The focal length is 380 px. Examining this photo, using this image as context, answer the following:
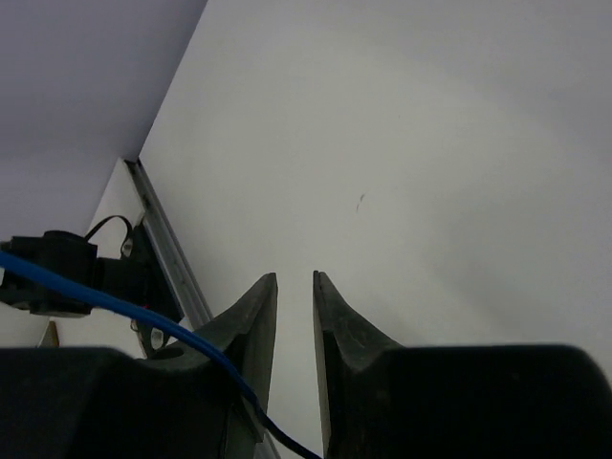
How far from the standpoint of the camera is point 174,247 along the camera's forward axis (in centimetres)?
46.0

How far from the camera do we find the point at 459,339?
0.204 m

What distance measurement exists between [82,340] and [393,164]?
62.1cm

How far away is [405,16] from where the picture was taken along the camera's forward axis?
0.890 ft

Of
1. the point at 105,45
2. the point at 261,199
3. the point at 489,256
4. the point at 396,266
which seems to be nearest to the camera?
the point at 489,256

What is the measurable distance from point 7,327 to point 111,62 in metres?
0.566

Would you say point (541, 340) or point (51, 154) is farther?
point (51, 154)

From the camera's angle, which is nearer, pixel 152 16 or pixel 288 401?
pixel 288 401

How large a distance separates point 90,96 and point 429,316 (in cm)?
60.9

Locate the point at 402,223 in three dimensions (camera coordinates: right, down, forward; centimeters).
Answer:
(6.1, -0.6, 24.3)

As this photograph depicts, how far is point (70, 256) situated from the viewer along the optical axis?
0.395 m

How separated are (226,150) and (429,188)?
0.832 feet

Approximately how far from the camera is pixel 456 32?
0.786 feet

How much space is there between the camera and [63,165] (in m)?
0.624

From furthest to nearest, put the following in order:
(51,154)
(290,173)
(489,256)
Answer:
(51,154) → (290,173) → (489,256)

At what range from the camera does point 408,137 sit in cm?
25.1

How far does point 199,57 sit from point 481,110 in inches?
16.51

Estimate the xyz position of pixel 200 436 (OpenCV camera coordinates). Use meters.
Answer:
(-0.017, 0.032, 0.059)

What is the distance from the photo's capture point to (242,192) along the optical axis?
1.239ft

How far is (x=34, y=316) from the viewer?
759mm

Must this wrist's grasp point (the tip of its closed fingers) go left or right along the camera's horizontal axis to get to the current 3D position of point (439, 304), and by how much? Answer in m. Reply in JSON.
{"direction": "right", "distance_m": 0.080}

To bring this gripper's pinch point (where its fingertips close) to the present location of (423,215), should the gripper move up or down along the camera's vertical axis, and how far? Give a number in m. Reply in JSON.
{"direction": "up", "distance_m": 0.029}

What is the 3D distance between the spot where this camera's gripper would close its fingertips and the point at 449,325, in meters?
0.108

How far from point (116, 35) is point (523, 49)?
0.565 meters

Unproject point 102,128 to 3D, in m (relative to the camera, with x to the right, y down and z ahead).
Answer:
(-0.339, -0.171, 0.619)

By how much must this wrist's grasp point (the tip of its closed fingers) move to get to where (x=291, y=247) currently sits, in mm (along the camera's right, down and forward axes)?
(-8, -7, 163)
